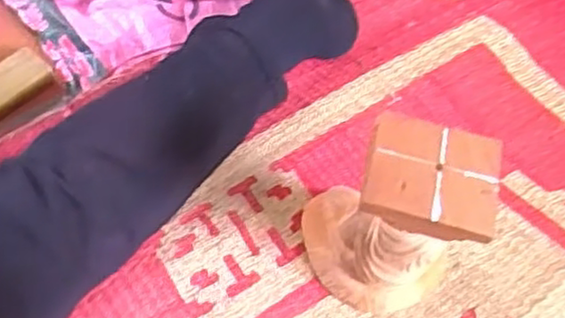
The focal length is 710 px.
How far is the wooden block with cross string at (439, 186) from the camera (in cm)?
43.2
